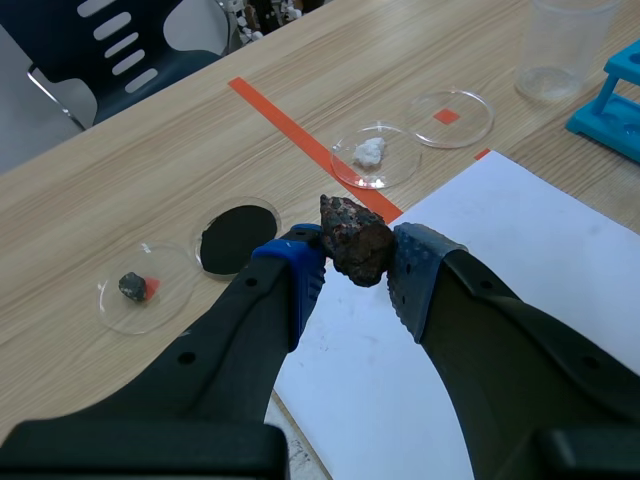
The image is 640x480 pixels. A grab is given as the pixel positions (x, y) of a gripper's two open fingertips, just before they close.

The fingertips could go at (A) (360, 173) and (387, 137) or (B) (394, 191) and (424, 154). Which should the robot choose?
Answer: A

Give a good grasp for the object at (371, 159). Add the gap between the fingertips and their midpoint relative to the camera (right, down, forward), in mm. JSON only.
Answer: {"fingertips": [[338, 160], [398, 153]], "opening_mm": 61, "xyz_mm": [46, -93, 404]}

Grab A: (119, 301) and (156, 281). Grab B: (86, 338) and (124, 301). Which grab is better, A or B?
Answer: A

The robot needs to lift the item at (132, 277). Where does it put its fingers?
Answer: [[120, 308], [156, 274]]

